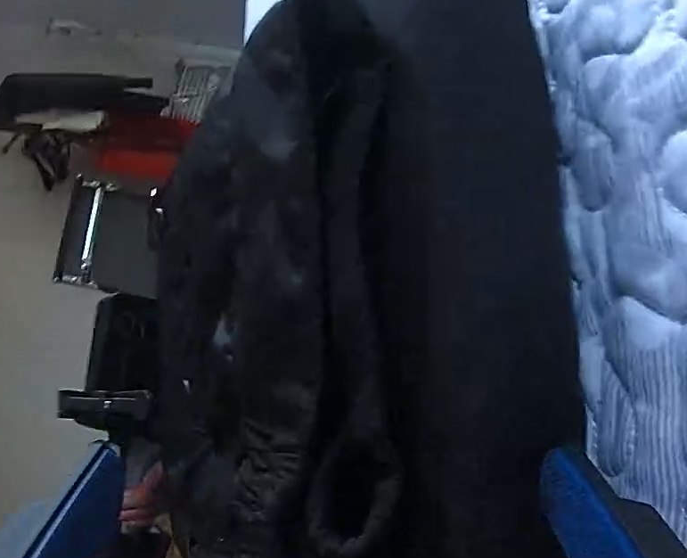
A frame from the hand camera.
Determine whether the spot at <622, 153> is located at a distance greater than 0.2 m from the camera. no
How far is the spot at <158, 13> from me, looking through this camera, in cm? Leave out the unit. 236.9
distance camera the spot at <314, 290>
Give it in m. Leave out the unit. 0.121
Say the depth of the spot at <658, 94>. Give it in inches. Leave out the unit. 3.9
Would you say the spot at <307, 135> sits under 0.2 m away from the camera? yes
